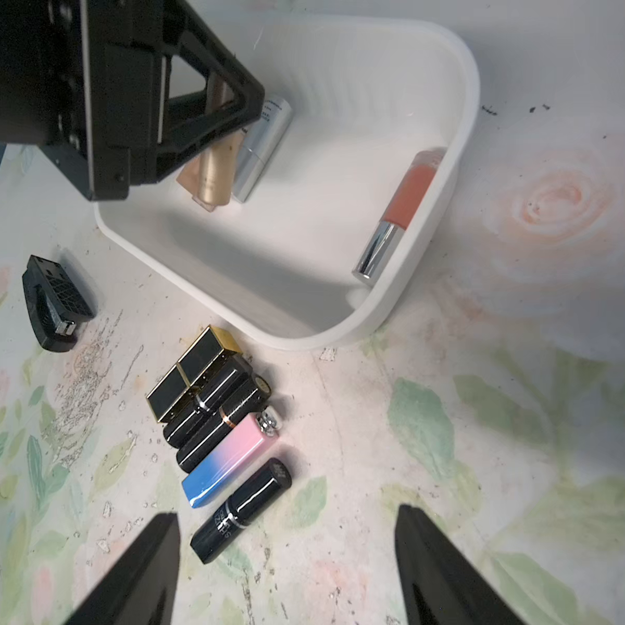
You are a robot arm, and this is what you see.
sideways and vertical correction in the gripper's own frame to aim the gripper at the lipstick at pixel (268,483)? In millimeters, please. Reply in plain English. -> Aligning the claw with the lipstick at pixel (268,483) in the gripper's own frame takes 7 mm left and 86 mm down.
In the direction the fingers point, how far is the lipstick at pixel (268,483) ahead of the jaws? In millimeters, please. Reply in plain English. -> 86 mm in the pointing direction.
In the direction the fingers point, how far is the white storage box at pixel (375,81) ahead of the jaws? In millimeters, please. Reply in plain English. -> 201 mm in the pointing direction.
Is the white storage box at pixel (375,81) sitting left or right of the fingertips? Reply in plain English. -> Hmm, right.
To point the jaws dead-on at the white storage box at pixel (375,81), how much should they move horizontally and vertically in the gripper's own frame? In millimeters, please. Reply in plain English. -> It's 60 mm right and 116 mm up in the gripper's frame.
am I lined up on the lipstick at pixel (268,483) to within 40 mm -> no
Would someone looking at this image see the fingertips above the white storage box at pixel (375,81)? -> No.
